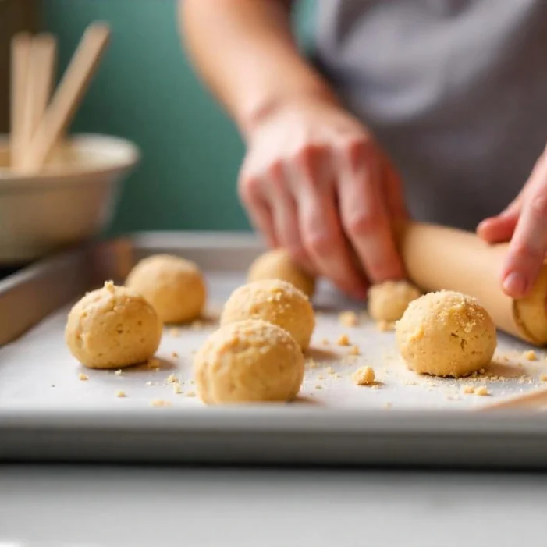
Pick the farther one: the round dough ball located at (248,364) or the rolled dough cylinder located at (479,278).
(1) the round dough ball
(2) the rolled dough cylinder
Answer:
(2)
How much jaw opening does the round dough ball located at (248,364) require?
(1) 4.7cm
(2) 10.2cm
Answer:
(1)
